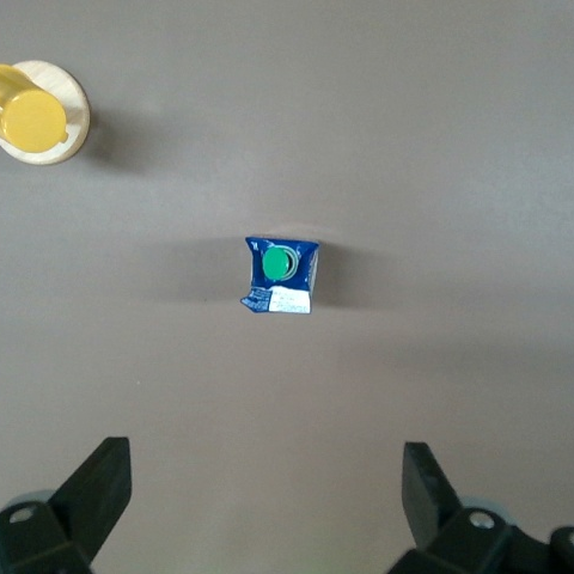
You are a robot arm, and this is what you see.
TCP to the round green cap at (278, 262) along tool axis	27.7 centimeters
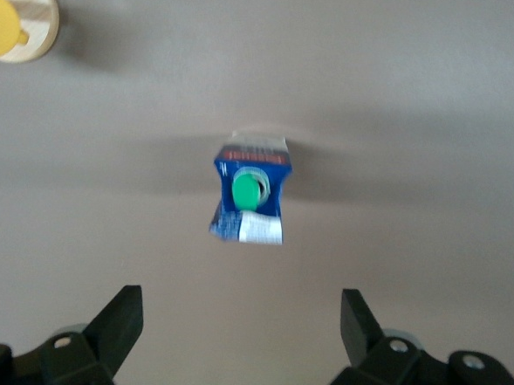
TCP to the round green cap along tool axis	13.5 centimeters
